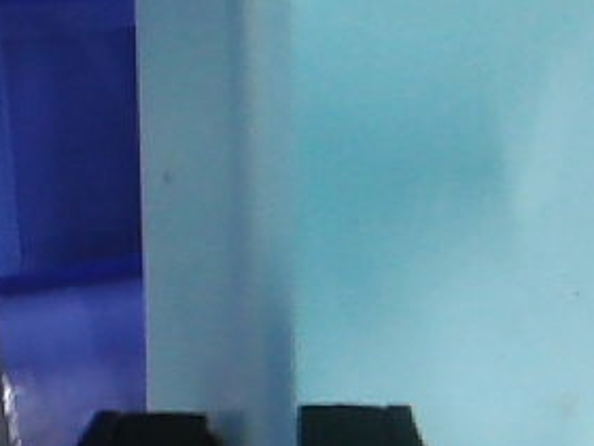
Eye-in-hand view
### Which is nearest the camera out of point <348, 234> and point <51, 221>?
Looks like point <348, 234>.

### Let me know the depth of point <452, 362>. Use cm.
Depth: 22.1 cm.

### How far away does point <435, 124> sit from the point where this was shot, in cm?
It's roughly 23.0 cm from the lens.

### Looking at this photo, what's the depth of point <298, 187>, in cm?
Looks like 23.3 cm.

